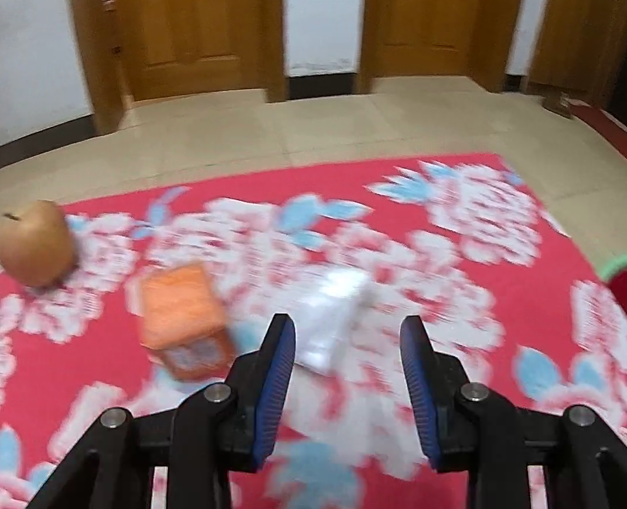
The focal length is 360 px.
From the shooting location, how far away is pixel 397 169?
13.10 inches

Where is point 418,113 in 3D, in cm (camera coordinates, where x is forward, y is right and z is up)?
(159.3, 50.0, 68.2)

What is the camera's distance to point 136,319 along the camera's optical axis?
22.4 centimetres

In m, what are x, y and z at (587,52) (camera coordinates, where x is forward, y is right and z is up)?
(1.638, 1.848, 1.378)

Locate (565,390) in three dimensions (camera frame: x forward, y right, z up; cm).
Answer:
(17.7, 15.7, -9.1)

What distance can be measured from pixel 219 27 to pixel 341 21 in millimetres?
618

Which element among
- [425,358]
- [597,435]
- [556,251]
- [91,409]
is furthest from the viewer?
[556,251]

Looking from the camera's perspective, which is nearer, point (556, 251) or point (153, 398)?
point (153, 398)

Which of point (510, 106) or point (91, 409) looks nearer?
point (91, 409)

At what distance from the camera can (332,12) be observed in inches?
54.17

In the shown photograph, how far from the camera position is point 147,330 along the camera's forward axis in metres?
0.17

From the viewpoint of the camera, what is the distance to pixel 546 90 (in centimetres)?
188.2

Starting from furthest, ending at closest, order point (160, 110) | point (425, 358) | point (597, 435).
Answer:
point (160, 110)
point (425, 358)
point (597, 435)

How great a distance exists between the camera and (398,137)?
4.696ft

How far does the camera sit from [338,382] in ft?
0.64

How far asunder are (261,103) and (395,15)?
903mm

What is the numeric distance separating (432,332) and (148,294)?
0.17m

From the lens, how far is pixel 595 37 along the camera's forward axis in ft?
5.05

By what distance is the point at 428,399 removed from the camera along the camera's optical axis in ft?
0.26

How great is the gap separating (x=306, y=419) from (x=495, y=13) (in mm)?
2305

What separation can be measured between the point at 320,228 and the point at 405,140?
1.28 meters

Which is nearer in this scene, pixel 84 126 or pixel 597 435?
pixel 597 435

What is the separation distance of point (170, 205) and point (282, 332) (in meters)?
0.23
